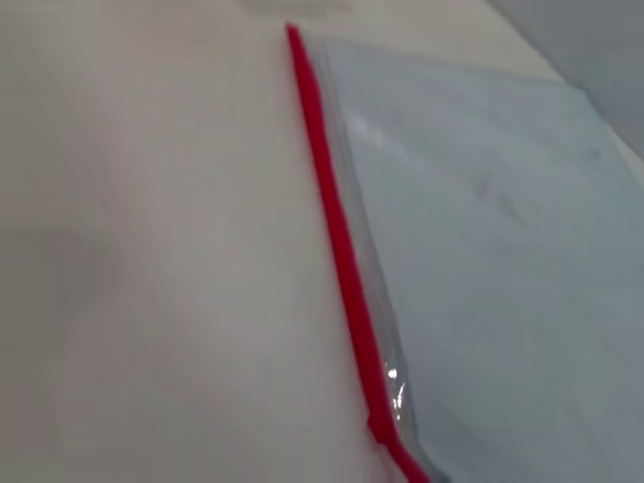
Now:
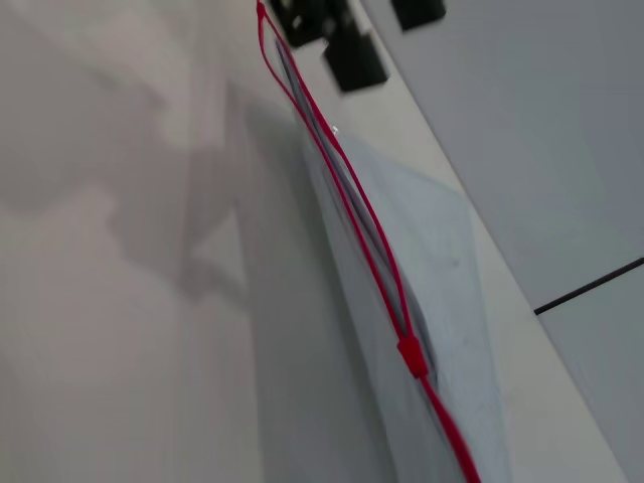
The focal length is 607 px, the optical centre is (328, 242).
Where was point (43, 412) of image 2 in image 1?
[220, 354]
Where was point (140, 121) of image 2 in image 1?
[251, 80]
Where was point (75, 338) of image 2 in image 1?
[235, 285]
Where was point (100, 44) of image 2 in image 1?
[200, 16]
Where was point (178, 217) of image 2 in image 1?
[305, 165]
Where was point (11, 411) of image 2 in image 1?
[190, 356]
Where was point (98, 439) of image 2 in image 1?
[274, 376]
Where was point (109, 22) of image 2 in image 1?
out of view
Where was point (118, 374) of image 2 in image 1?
[280, 315]
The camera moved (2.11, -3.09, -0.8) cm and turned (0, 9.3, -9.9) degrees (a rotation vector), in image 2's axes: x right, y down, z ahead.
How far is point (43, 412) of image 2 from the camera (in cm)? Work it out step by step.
In image 1: (220, 354)
Lens distortion: small
Without the rotation = (220, 354) rotated by (0, -9.3, 9.9) degrees = (96, 329)
Parallax in y = 329 - 412 = -83 px
Pixels from centre = 329 - 242 = 87 px
Depth = (focal length × move down - pixels from centre × move ahead) / parallax = (607 × (-3.09) - 87 × (-0.8)) / (-83) = (-1875.63 - (-69.6)) / (-83) = -1806.03 / (-83) = 21.8 cm
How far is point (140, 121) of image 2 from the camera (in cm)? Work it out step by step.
In image 1: (251, 80)
Lens distortion: small
Without the rotation = (251, 80) rotated by (0, -9.3, 9.9) degrees = (179, 55)
Parallax in y = 55 - 121 = -66 px
Pixels from centre = 55 - 242 = -187 px
Depth = (focal length × move down - pixels from centre × move ahead) / parallax = (607 × (-3.09) - (-187) × (-0.8)) / (-66) = (-1875.63 - 149.6) / (-66) = -2025.23 / (-66) = 30.7 cm
